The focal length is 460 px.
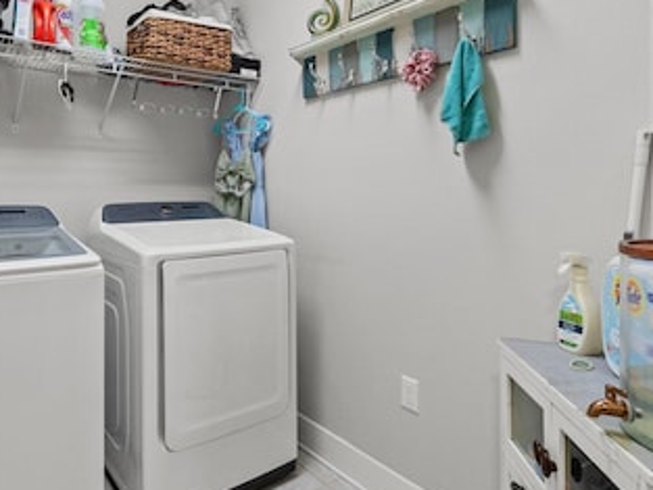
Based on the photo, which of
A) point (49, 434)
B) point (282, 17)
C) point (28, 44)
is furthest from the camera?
point (282, 17)

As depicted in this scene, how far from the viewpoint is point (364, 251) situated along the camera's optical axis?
1938 mm

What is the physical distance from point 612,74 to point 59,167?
6.52 ft

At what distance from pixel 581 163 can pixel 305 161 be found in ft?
3.40

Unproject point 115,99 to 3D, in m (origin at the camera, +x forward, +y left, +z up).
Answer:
(2.00, 1.04, 0.72)

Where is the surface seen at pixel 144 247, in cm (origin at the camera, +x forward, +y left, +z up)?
(153, 66, -1)

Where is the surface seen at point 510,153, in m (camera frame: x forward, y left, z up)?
(1.54, -0.50, 0.29)

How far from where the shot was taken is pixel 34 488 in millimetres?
1206

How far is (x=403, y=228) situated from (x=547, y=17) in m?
0.76

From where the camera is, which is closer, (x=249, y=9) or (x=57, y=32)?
(x=57, y=32)

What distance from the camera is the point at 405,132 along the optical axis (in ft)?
5.78

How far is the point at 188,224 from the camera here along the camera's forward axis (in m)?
2.10

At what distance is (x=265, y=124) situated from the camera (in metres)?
2.24

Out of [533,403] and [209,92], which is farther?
[209,92]

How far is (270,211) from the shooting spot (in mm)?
2313

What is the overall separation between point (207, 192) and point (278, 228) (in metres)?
0.51

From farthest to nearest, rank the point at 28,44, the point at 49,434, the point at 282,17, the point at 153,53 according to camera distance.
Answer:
1. the point at 282,17
2. the point at 153,53
3. the point at 28,44
4. the point at 49,434

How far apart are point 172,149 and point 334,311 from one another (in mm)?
1155

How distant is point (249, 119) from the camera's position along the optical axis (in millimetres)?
2273

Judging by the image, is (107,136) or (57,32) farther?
(107,136)

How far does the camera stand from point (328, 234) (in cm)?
205

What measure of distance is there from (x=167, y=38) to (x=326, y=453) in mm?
1925

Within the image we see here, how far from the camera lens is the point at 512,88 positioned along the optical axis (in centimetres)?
151
